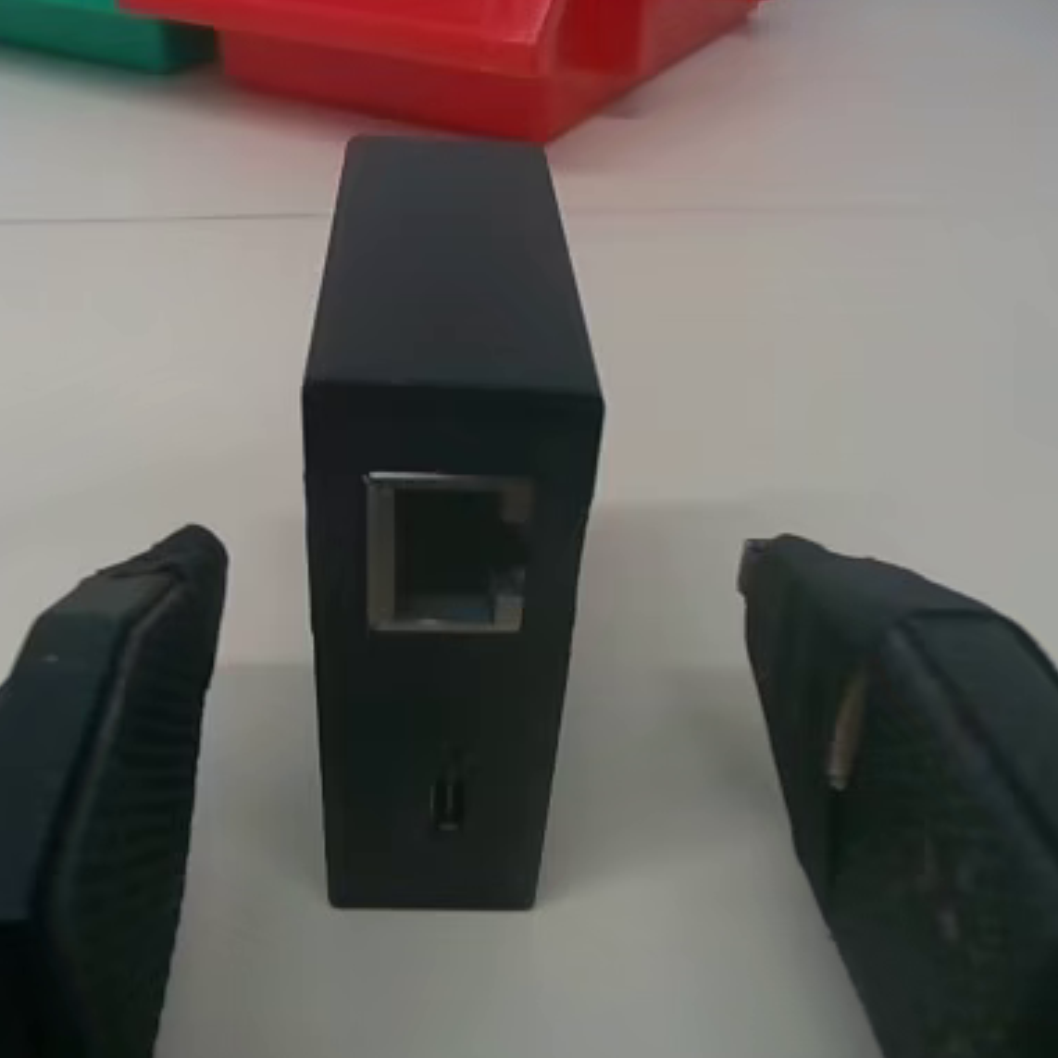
The physical width of the box comes out to 2 centimetres.
Physically, the box is about 8 centimetres in length.
Looking through the camera, the box is about 8 centimetres away.
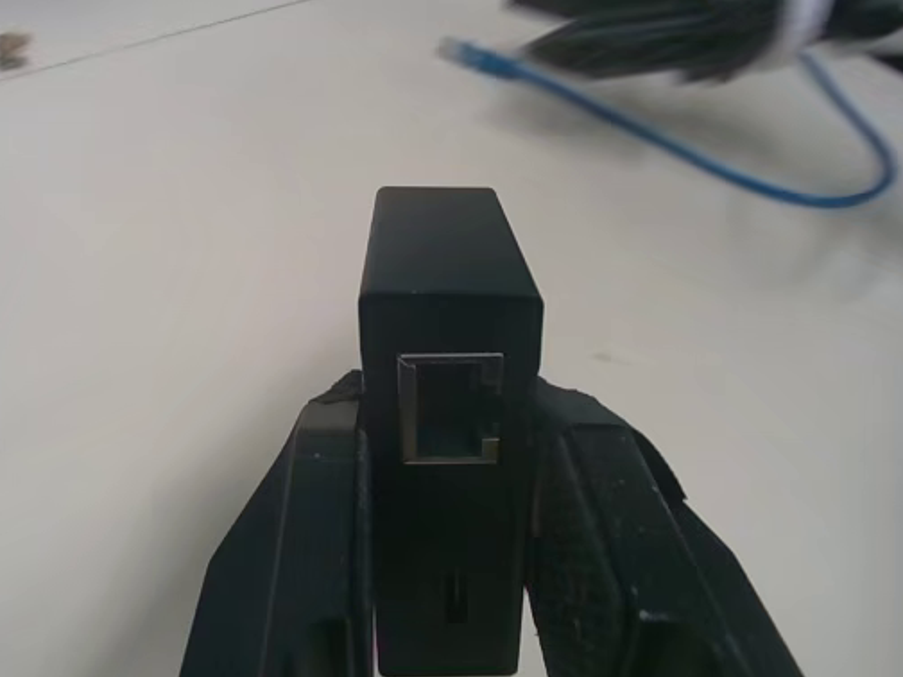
The physical width of the small black box comes out to 2 centimetres.
Physically, the small black box is about 7 centimetres in length.
Looking through the camera, the small black box is about 8 centimetres away.
